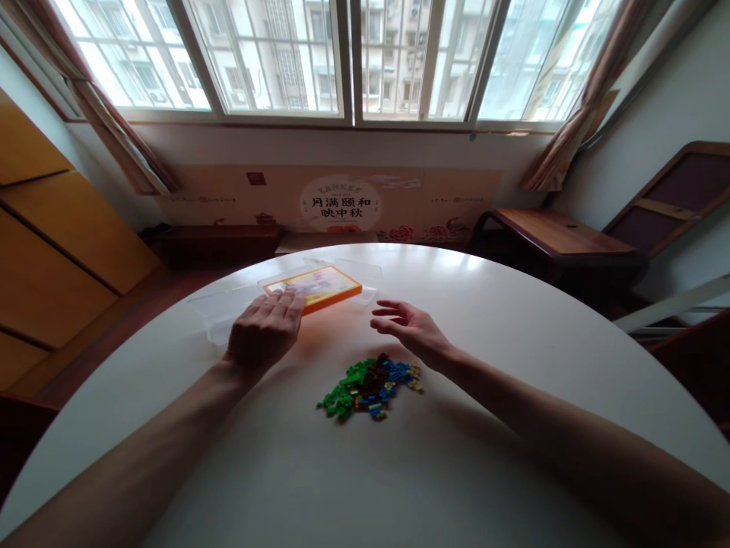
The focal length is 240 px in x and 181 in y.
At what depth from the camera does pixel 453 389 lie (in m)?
0.308

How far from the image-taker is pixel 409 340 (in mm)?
294

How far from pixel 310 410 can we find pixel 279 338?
0.391 feet

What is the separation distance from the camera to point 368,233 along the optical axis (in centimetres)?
199.2

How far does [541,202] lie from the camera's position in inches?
71.58

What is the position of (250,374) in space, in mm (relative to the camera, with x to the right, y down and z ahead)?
(-131, 154, 289)

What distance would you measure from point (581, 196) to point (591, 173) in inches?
7.06

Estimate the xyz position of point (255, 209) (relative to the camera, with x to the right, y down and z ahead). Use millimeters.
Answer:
(-796, -628, 1833)

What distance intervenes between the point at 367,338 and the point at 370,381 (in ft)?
0.290

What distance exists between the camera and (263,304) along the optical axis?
334 millimetres

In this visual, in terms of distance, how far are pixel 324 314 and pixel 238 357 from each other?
164 millimetres

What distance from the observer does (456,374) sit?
271 mm

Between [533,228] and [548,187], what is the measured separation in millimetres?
669

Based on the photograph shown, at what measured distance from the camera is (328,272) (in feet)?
1.406

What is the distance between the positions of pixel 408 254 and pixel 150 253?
6.376ft

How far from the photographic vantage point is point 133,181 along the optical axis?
1450 mm

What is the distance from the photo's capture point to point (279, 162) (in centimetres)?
157.8

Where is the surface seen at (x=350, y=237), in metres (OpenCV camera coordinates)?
(-0.113, -0.389, 1.985)
